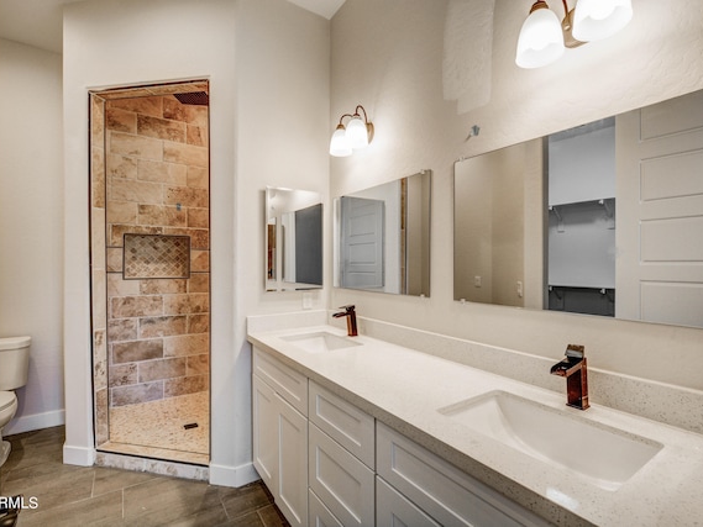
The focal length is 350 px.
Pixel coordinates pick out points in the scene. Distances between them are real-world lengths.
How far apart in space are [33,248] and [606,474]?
3550 mm

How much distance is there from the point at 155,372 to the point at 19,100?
2.34 metres

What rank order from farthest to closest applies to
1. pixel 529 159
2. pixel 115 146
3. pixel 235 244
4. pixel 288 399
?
pixel 115 146 → pixel 235 244 → pixel 288 399 → pixel 529 159

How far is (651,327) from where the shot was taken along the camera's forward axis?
3.27 feet

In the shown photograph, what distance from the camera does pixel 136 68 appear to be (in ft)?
6.91

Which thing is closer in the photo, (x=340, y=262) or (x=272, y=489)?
(x=272, y=489)

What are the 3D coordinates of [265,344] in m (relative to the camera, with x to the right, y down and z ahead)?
(-0.45, 0.42, 1.81)

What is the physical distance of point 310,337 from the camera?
2.11m

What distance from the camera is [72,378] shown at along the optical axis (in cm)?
216

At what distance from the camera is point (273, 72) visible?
2143 millimetres

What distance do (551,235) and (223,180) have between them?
1698mm

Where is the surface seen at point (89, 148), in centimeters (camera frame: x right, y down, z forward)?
(-164, -72, 217)

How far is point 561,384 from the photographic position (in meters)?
1.16

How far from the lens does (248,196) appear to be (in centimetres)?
206

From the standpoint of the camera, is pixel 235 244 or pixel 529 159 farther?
pixel 235 244

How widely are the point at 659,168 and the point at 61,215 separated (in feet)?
11.6

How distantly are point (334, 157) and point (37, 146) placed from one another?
2271 millimetres

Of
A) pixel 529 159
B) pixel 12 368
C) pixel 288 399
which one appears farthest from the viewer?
pixel 12 368

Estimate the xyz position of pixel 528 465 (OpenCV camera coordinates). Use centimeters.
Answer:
(37, 43, 75)

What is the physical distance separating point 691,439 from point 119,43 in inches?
123

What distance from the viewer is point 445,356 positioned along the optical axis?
1547 millimetres

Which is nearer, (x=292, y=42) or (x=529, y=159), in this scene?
(x=529, y=159)

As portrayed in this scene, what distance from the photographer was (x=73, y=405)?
7.14ft
